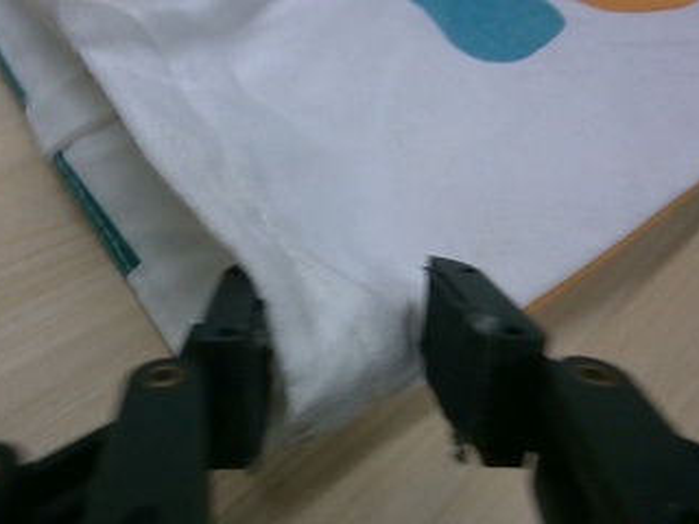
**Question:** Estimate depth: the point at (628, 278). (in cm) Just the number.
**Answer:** 20.0

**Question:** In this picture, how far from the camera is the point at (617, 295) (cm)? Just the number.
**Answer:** 19.2

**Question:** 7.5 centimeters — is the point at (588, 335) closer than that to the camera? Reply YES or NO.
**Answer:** NO.

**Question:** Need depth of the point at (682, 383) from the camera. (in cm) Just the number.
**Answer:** 17.8

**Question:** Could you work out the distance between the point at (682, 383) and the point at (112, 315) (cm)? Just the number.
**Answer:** 19.0

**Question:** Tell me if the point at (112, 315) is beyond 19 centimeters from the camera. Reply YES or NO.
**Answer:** NO.

